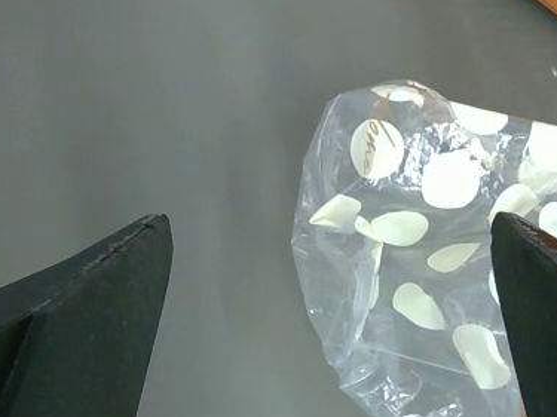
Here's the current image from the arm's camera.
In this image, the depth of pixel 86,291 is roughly 103 mm.
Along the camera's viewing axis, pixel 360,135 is 275 mm out.
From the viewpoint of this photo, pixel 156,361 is 349 mm away.
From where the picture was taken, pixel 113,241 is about 128 mm away.
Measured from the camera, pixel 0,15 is 360 mm away.
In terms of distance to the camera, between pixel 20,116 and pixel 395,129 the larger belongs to pixel 20,116.
